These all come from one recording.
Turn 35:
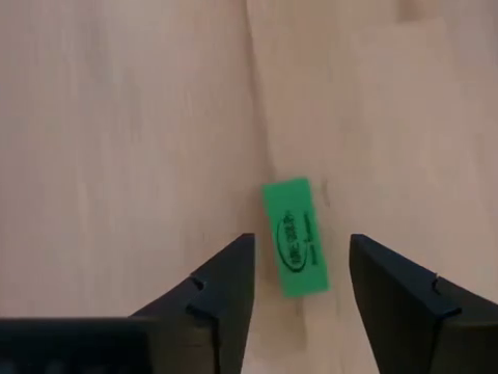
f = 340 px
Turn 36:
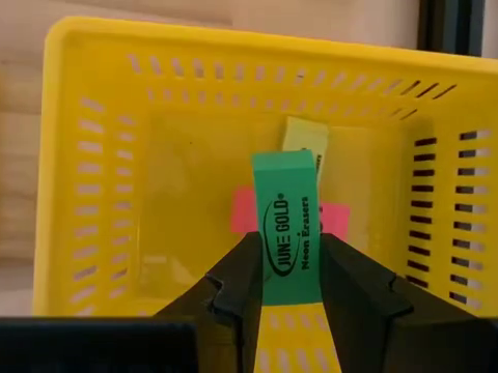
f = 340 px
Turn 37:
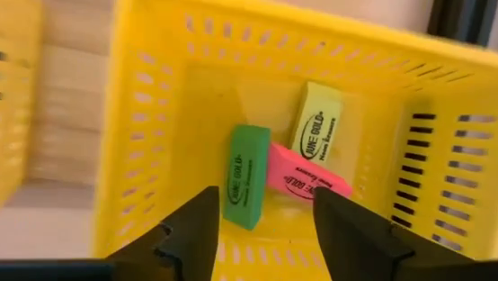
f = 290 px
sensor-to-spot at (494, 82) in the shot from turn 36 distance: 11.2 cm
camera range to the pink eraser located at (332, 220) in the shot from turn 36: 14.5 cm
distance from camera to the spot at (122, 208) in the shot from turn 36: 13.9 cm
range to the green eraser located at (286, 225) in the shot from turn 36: 10.0 cm
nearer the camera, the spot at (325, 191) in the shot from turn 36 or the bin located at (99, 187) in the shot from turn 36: The bin located at (99, 187) in the shot from turn 36
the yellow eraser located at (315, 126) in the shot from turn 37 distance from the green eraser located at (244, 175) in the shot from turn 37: 4.5 cm
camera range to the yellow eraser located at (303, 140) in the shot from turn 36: 15.2 cm
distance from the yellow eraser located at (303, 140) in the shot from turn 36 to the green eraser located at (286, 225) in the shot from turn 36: 6.3 cm
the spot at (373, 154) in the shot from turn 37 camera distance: 16.1 cm
